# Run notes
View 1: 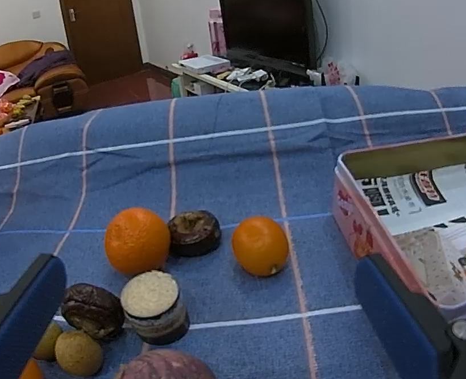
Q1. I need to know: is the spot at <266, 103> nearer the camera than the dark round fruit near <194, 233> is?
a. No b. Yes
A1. a

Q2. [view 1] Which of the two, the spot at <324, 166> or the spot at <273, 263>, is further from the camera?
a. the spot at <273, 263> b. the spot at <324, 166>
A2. b

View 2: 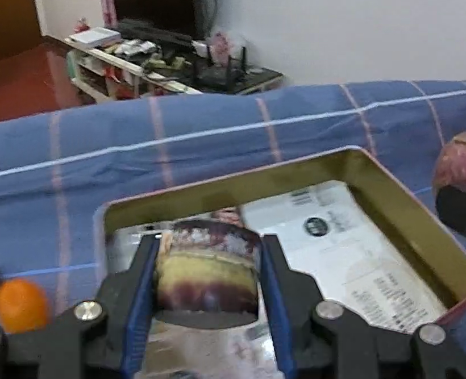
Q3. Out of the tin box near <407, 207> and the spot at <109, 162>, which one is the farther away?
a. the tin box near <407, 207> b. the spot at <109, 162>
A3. b

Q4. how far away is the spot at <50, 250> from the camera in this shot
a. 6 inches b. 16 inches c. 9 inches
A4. c

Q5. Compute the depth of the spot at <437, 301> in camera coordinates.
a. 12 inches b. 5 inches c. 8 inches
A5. c

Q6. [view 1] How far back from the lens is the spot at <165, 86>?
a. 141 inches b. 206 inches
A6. a

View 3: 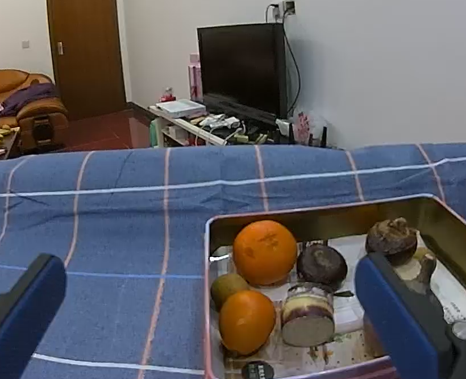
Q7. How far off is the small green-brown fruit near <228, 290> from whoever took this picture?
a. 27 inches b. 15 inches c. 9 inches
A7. c

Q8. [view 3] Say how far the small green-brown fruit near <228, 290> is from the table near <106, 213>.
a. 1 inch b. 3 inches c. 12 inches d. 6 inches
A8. d

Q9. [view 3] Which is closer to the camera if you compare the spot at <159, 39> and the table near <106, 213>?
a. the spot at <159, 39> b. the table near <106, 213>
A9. b

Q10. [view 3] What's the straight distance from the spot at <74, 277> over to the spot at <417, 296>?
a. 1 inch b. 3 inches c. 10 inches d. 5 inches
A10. c

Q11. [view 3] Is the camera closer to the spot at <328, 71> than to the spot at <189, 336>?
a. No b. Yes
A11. a

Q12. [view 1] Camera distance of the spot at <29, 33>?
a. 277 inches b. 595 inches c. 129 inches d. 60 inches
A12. c

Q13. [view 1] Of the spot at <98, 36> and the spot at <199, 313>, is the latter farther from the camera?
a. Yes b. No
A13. b

